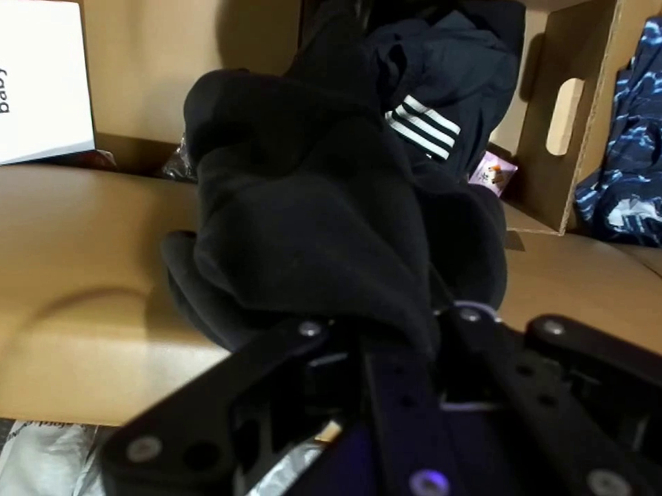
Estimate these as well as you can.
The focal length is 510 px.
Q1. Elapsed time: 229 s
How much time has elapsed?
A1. 229 seconds have elapsed.

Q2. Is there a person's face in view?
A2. No, there is no face in view.

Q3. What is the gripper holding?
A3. A piece of black fabric.

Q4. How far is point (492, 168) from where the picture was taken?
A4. about 34.9 in

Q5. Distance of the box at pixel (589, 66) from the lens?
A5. about 28.4 in

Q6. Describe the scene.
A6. A black gripper holds up a bundle of black fabric above a tan surface. Behind it is an open cardboard box containing dark clothing with three white stripes. A white item with the word "baby" is on the left, and blue patterned fabric is on the right.

